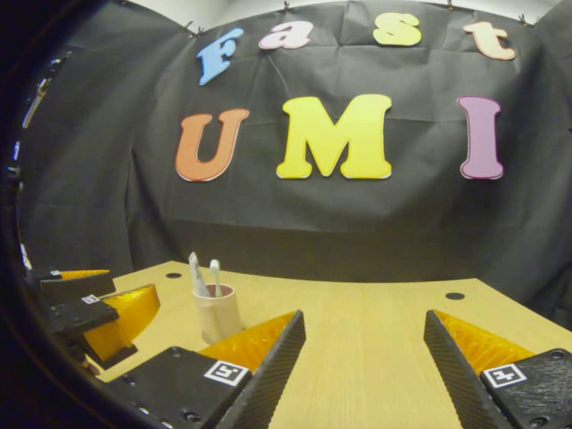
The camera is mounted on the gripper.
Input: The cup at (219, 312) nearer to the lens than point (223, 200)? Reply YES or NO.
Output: YES.
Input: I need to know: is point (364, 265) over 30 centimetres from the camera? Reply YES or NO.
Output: YES.
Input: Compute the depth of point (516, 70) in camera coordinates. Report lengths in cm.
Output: Around 39.2 centimetres.
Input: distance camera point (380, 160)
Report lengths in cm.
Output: Around 60.7 centimetres.
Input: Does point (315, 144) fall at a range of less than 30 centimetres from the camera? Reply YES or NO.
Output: NO.
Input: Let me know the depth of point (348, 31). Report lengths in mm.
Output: Around 653 millimetres.
